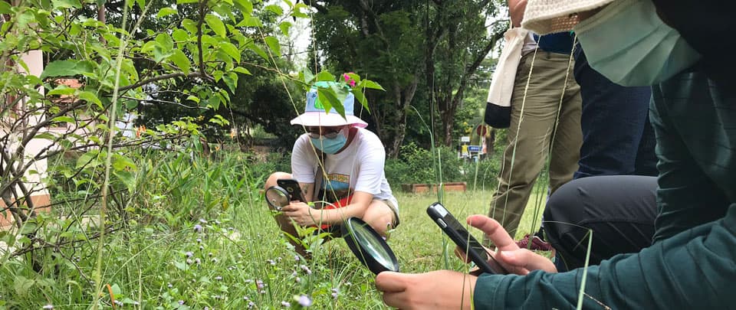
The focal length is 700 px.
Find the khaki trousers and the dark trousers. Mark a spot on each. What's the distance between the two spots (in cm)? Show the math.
Khaki trousers: pixel (539, 134), depth ≈ 332.3 cm
Dark trousers: pixel (613, 125), depth ≈ 278.3 cm
Difference in the image plane ≈ 16.5 cm
Depth difference = 332.3 − 278.3 = 54.0 cm
Straight-line distance = √(difference in the image plane² + depth difference²) = √(16.5² + 54.0²) = 56.5 cm
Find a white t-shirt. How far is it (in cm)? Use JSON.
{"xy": [346, 166], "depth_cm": 354.9}
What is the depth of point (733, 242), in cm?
148.5
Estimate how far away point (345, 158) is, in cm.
355.7
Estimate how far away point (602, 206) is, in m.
2.121
